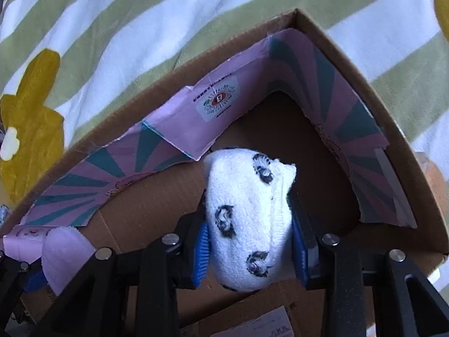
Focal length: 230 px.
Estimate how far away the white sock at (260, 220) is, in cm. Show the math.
Real span ~ 3.4 cm
Edges: (207, 220), (291, 220)
Span in pixels = 291 - 207 = 84 px
Distance from the camera = focal length * real span / span in pixels = 230 * 3.4 / 84 = 9.3 cm
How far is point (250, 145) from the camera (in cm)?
18.7
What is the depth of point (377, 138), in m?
0.104
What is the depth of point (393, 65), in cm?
17.9
